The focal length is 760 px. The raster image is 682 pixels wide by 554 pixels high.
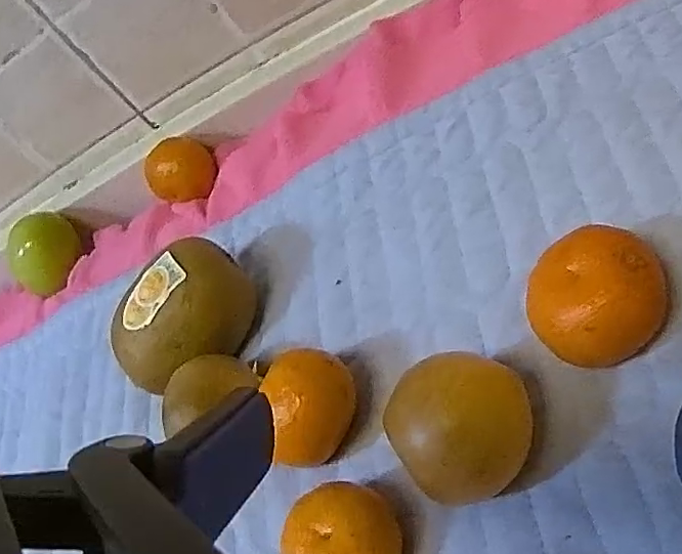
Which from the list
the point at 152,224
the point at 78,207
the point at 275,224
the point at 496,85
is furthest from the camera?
the point at 78,207

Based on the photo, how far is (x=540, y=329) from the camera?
0.217m

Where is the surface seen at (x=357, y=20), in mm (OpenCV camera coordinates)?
(6, -126, 366)

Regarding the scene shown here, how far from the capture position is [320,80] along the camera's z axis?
37.6 centimetres

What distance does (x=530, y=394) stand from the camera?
229 mm

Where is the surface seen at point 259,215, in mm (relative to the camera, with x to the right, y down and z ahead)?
(-38, -28, 350)

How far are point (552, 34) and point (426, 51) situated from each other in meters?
0.062

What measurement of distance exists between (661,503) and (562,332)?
0.185 ft

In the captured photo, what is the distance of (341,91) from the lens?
1.209 ft

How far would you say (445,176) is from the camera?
0.296 meters

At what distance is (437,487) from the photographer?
0.211 metres

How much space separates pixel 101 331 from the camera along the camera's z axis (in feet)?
1.231

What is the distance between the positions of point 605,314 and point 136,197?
304 mm

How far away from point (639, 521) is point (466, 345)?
0.280ft

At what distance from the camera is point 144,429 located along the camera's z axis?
32.1 cm

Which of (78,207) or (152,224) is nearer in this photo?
(152,224)

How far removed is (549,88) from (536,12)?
0.153ft

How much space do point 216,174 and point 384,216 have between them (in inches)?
5.02

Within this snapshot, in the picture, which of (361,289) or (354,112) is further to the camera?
(354,112)

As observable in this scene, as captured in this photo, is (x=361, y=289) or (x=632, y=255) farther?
(x=361, y=289)

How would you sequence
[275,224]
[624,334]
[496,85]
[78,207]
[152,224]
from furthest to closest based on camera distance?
1. [78,207]
2. [152,224]
3. [275,224]
4. [496,85]
5. [624,334]

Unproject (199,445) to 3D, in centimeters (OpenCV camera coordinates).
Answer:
(-2.2, 2.5, 11.2)

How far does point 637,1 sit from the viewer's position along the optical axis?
0.925 ft
